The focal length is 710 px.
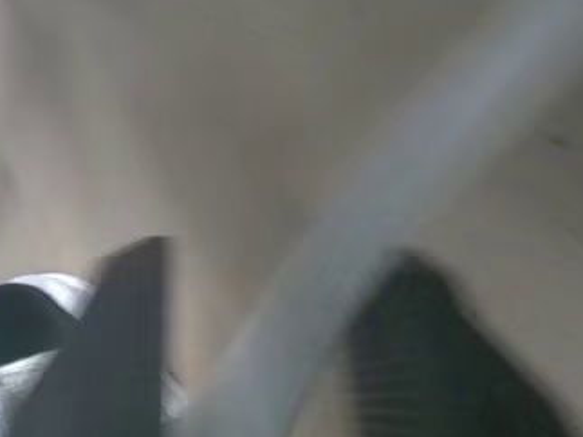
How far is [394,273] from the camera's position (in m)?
0.084

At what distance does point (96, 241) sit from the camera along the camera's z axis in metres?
0.197

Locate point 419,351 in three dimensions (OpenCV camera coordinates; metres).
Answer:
(0.013, 0.013, 0.074)

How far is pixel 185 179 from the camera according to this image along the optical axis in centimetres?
18.0

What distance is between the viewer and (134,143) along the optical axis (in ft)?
0.640

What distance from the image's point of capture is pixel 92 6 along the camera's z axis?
0.219 m

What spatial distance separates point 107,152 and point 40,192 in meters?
0.034

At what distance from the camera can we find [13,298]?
0.176 m

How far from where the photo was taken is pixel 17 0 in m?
0.250

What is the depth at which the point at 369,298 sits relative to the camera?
8.1cm

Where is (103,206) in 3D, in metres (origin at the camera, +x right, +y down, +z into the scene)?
(-0.053, -0.004, 0.199)

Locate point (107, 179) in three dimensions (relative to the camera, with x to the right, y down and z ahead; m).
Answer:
(-0.052, -0.011, 0.200)

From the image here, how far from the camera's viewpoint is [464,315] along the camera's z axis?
8.0cm
